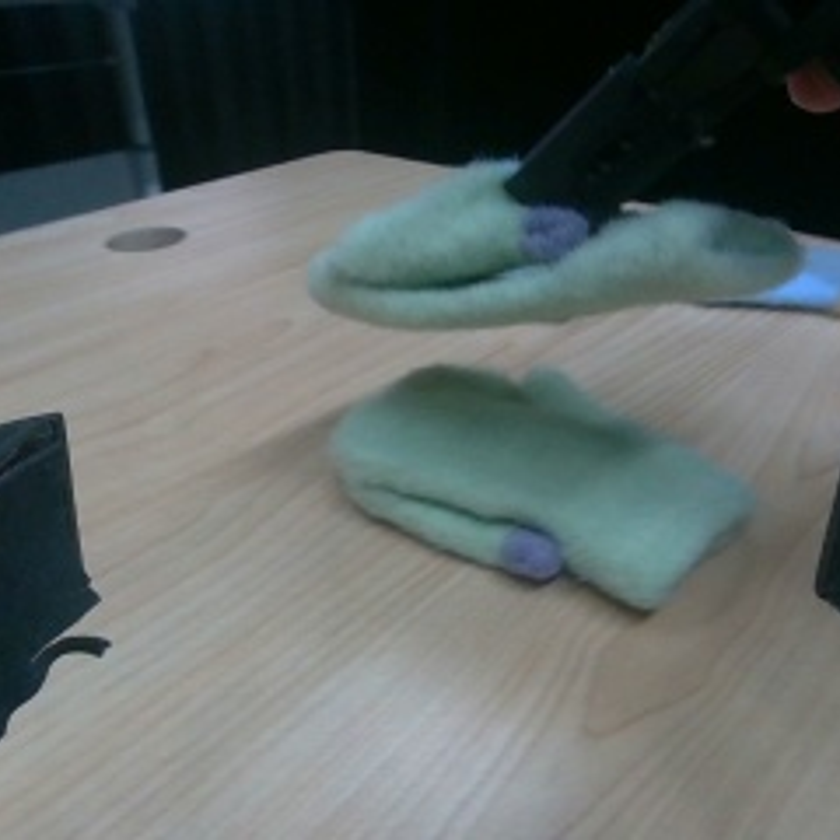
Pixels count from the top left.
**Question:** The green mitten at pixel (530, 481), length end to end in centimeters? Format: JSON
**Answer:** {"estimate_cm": 11.0}

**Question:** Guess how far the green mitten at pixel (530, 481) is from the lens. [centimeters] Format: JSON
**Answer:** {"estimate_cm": 21.2}

